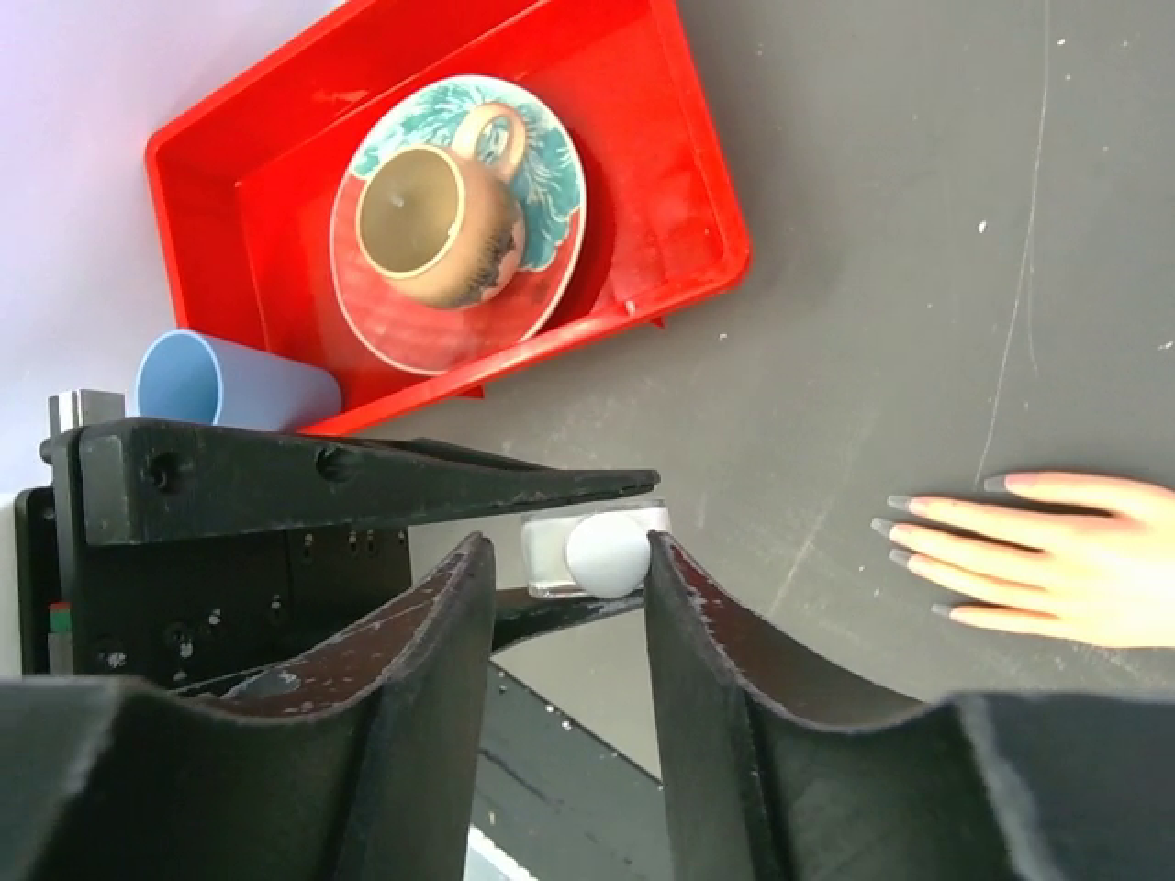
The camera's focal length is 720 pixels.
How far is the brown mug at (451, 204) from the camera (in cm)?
46.5
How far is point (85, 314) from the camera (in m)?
0.60
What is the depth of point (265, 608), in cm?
15.9
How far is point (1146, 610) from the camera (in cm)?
35.3
